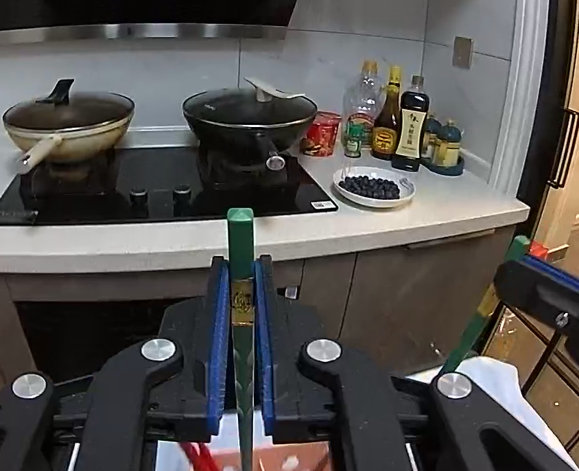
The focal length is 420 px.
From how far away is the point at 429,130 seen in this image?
1220 mm

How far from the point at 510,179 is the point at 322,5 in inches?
30.00

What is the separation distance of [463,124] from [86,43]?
1.155 meters

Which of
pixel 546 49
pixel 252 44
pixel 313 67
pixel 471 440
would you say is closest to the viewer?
pixel 471 440

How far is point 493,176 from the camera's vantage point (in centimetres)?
111.3

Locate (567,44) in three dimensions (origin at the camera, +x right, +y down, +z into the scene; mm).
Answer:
(752, -448, 849)

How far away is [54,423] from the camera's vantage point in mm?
66

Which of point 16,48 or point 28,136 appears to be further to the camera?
point 16,48

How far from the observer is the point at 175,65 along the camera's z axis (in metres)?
1.111

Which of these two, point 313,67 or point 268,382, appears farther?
point 313,67

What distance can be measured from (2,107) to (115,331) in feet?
2.533

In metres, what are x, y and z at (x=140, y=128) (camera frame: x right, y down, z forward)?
(-0.442, -0.311, 1.173)

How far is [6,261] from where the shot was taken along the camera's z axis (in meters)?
0.643

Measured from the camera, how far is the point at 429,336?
1.147 metres

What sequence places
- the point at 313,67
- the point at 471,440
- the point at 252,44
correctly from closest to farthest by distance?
the point at 471,440 < the point at 252,44 < the point at 313,67

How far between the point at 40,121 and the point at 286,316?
2.888ft

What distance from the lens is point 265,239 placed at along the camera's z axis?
31.65 inches

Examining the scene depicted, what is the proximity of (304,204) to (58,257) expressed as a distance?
524mm

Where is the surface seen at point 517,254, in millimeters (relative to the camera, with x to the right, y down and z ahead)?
(99, 12, 165)

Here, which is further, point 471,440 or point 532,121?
point 532,121

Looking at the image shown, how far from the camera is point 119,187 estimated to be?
0.920 m

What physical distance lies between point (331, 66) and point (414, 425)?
1324mm

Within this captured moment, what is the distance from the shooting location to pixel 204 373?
3.27 inches
